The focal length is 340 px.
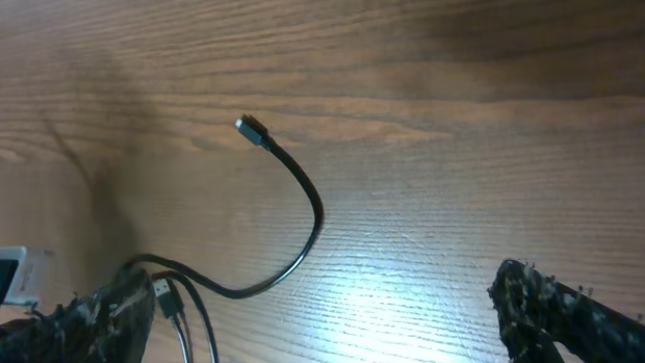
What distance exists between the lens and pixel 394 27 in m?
0.225

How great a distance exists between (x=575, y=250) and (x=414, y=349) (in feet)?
0.388

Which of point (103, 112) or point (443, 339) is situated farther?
point (103, 112)

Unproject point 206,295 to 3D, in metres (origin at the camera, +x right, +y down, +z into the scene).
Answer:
(-0.101, 0.100, 0.293)

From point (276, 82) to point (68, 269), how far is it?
310 mm

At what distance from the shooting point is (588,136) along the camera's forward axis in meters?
0.192

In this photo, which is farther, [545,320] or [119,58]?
[119,58]

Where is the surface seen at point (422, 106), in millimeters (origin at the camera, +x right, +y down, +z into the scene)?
(65, -49, 222)

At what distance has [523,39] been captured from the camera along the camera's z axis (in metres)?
0.200

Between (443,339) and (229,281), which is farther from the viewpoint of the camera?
(229,281)

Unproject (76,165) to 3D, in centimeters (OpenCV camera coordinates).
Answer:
(-25.5, -1.6, 34.2)

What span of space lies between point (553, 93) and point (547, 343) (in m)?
0.171

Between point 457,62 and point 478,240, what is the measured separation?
113 millimetres

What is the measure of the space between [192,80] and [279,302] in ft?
0.649

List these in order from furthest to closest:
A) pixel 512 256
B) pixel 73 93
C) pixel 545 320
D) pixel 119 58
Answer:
pixel 73 93
pixel 119 58
pixel 512 256
pixel 545 320

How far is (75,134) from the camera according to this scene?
0.340 meters

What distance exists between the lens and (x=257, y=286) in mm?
273

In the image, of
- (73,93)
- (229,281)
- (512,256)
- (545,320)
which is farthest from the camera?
(73,93)

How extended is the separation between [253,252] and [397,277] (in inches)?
4.54

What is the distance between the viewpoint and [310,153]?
25.1cm

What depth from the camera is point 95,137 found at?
0.330 m

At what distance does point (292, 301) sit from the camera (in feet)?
0.863

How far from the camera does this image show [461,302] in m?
0.220
